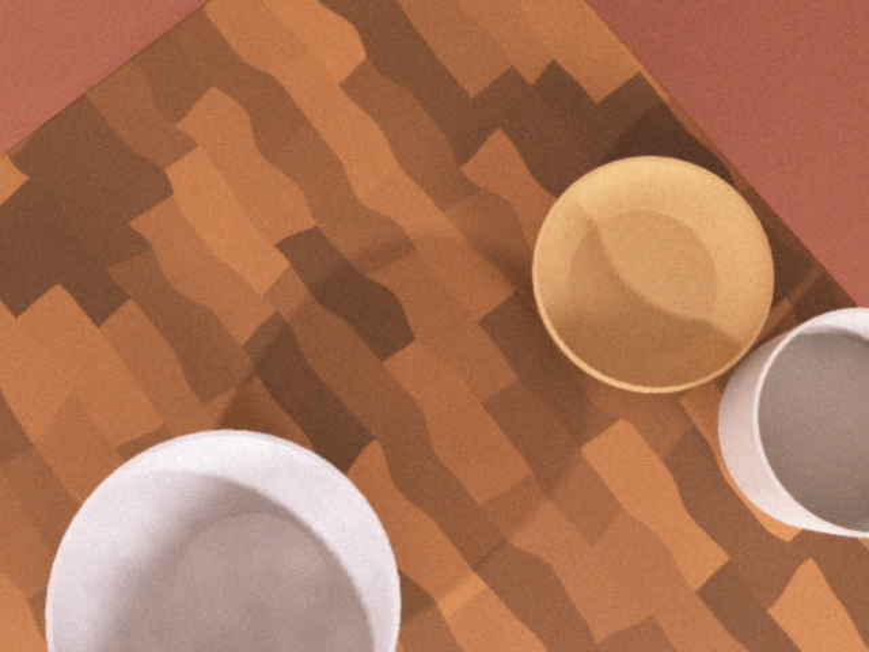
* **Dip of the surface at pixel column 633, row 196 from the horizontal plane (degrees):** 35°
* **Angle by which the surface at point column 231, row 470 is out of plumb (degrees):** 35°
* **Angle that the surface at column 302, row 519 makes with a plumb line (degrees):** 50°
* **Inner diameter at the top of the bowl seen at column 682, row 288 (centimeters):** 11.6 cm
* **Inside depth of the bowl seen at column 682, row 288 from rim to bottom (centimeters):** 2.7 cm
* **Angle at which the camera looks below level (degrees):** 81°
